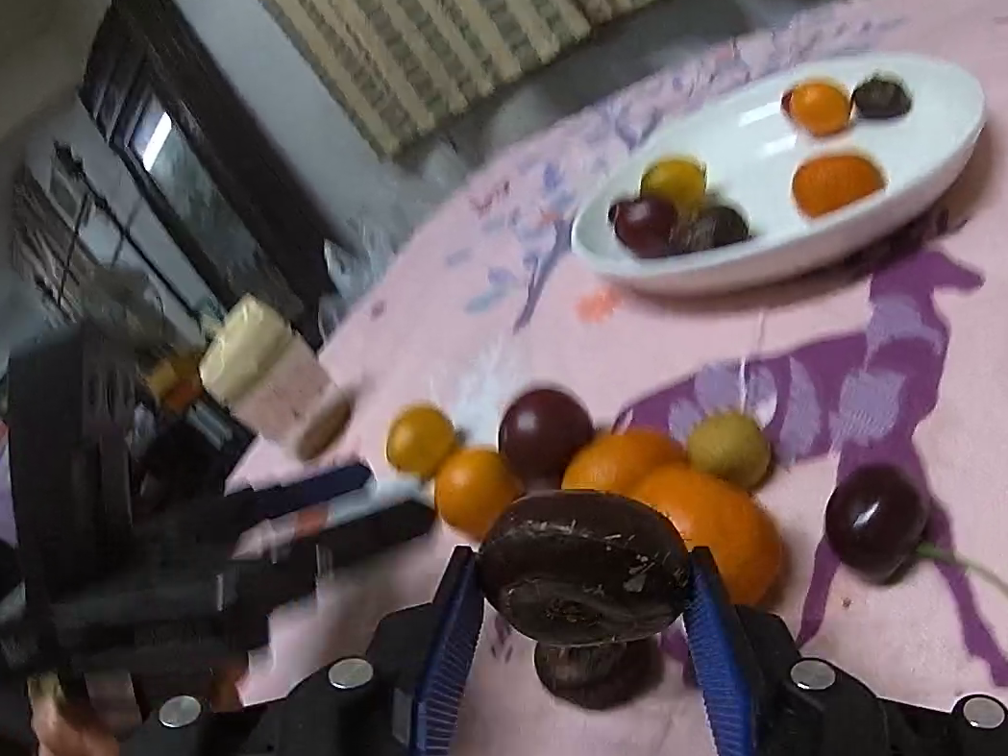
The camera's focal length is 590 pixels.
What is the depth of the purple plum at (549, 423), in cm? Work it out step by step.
Physical span ≈ 4.0 cm
Edge pixels: (513, 475), (571, 393)
Apparent span = √((571 − 513)² + (475 − 393)²) = 100 px
Depth = focal length × physical span ÷ apparent span = 590 × 4.0 ÷ 100 = 23.6 cm
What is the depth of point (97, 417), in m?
0.144
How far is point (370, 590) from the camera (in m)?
0.265
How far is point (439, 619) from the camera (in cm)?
9.2
